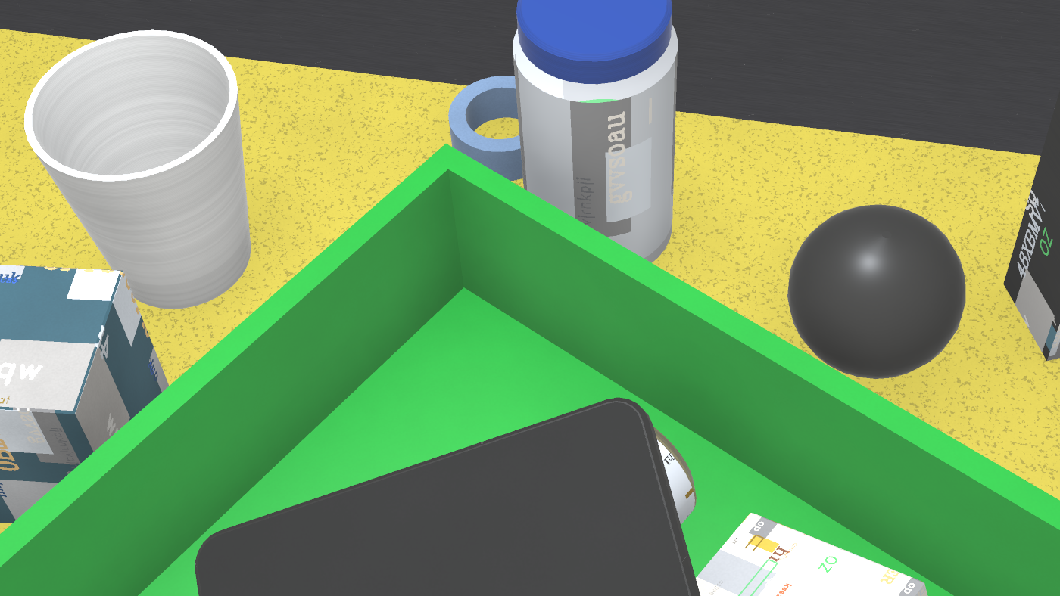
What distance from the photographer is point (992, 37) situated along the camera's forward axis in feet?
6.047

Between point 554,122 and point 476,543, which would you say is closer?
point 476,543

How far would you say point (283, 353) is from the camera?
57.6cm

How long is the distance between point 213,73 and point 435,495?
8.96 inches

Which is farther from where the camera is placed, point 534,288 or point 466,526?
point 534,288

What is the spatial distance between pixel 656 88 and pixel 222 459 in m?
0.208

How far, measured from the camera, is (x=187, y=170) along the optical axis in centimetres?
59.4

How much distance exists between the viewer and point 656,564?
46.1cm

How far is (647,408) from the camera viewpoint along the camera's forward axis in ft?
2.028

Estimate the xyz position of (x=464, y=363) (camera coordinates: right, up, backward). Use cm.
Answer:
(-2.6, -2.6, -63.6)

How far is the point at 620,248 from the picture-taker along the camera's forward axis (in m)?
0.575

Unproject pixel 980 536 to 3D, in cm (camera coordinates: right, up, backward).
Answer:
(14.9, -7.9, -52.7)

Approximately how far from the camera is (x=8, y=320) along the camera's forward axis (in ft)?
1.845

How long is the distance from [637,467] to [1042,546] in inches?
5.47

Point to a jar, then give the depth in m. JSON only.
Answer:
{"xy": [600, 113], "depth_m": 0.579}

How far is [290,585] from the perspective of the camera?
19.54 inches

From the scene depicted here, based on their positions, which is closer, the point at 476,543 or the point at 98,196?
the point at 476,543

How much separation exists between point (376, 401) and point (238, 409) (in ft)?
0.234
